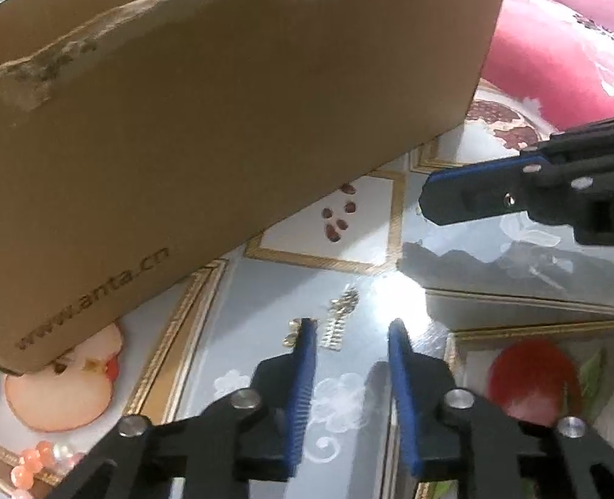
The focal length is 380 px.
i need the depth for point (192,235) 14.1 centimeters
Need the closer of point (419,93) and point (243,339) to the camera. point (243,339)
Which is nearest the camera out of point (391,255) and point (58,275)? point (58,275)
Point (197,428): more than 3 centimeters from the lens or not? yes
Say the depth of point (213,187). 13.2 centimeters
